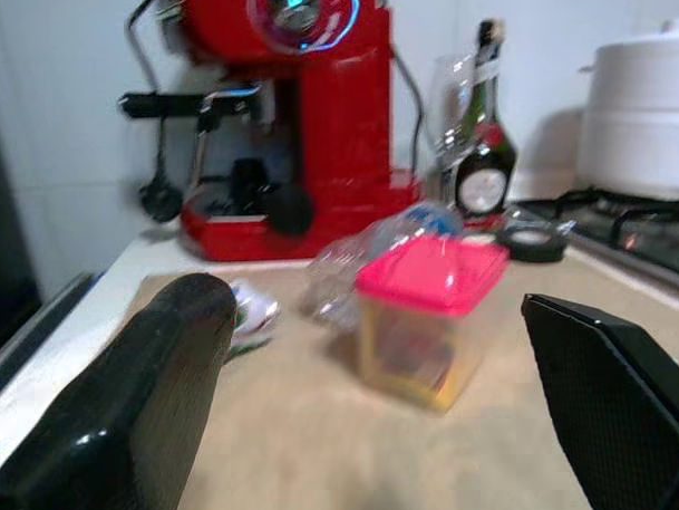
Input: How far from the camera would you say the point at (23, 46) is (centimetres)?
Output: ~57.0 cm
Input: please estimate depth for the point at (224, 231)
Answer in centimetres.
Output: ~46.6 cm
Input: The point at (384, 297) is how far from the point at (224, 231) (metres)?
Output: ~0.274 m
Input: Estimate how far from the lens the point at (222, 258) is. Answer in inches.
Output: ~18.6 in
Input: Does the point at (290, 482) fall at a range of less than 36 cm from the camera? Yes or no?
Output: yes
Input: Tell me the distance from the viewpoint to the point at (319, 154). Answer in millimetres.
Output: ~456 mm
